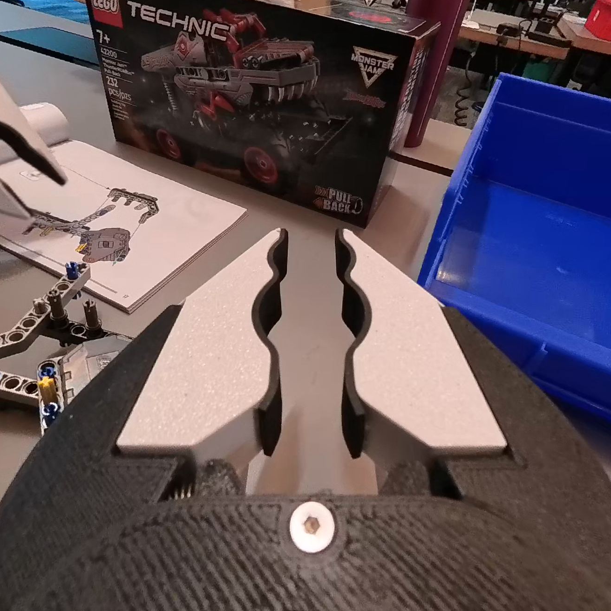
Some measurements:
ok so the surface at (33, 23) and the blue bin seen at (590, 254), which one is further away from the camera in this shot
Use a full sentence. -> Measured from the camera, the farther of the surface at (33, 23) and the blue bin seen at (590, 254) is the surface at (33, 23).
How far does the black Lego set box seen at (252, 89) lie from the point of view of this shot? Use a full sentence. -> The range from the camera to the black Lego set box seen at (252, 89) is 10.4 inches.
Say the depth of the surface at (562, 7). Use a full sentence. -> The distance between the lens and the surface at (562, 7) is 71.6 inches.
